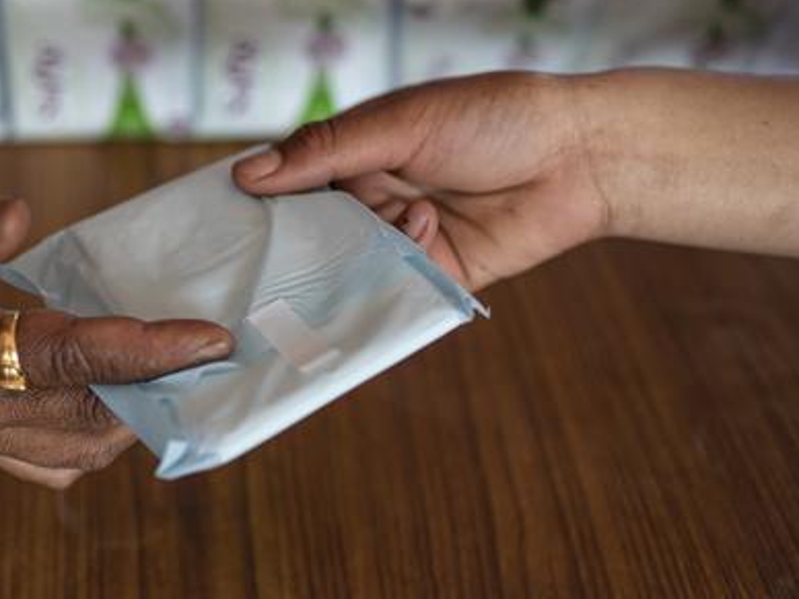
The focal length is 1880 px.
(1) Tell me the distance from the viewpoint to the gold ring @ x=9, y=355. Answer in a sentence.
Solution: The camera is 536 millimeters from the gold ring @ x=9, y=355.
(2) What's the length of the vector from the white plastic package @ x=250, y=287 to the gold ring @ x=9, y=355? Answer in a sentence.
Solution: I get 72 millimeters.
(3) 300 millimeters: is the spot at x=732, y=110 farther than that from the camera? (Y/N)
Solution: Y
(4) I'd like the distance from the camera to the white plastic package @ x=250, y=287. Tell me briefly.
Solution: Depth: 542 millimeters.
